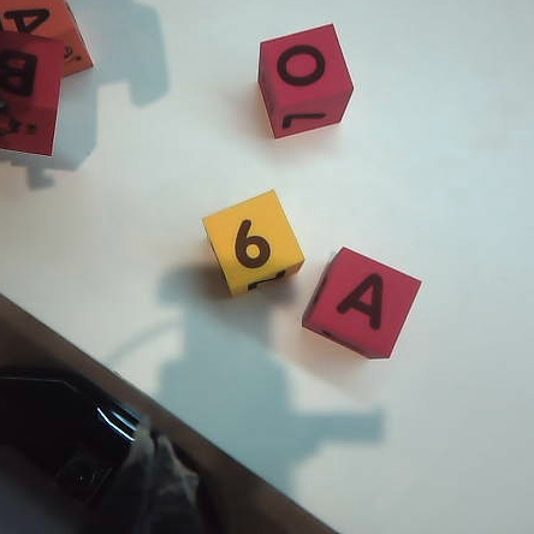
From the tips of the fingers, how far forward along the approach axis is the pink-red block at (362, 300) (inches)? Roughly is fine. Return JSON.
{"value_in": 8}
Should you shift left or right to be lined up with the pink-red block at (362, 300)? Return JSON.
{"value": "right"}
